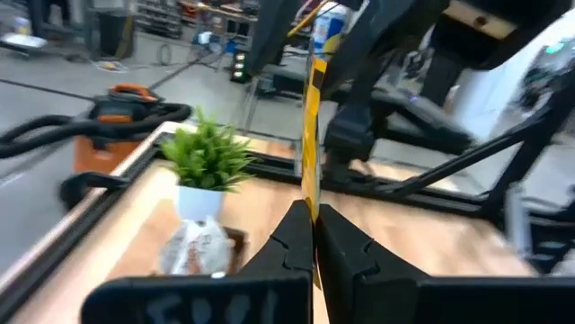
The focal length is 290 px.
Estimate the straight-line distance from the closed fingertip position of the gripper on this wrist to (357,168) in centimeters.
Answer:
57.5

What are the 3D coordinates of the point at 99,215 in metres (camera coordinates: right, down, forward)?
(-0.263, 0.070, 0.398)

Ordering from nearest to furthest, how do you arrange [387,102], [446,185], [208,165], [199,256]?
1. [199,256]
2. [208,165]
3. [446,185]
4. [387,102]

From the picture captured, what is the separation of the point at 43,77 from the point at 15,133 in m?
1.85

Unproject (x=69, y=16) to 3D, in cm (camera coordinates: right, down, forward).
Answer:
(-266.3, -178.6, 347.7)

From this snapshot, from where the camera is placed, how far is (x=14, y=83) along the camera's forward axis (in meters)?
2.54

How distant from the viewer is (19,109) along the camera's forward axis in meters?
2.20

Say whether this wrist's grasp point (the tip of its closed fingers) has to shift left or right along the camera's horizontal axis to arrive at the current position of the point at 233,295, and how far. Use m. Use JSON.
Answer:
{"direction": "left", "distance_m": 0.017}

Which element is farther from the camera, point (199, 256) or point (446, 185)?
point (446, 185)

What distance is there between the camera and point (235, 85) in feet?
12.83

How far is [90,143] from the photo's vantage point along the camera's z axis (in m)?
1.38

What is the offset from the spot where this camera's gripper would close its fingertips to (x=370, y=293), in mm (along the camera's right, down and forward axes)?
(5, 5, -56)

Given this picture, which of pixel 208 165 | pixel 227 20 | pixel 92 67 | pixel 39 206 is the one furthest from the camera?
pixel 227 20

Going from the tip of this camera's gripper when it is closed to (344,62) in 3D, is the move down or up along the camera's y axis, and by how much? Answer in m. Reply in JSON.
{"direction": "up", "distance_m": 0.065}

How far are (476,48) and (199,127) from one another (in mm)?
327

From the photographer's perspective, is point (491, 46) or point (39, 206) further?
point (39, 206)

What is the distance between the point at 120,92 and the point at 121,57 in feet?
8.82

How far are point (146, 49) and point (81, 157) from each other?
339.9cm

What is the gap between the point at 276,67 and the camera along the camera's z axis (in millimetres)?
864

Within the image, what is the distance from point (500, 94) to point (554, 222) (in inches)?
135.36

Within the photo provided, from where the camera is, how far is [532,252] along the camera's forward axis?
656mm

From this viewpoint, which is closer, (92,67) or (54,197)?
(54,197)

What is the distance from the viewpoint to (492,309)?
3.7cm

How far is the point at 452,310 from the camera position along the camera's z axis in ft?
0.12

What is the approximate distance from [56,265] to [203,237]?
178 millimetres

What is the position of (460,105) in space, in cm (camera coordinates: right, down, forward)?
(226.3, -78.2, 383.6)

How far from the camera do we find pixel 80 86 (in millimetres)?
2797
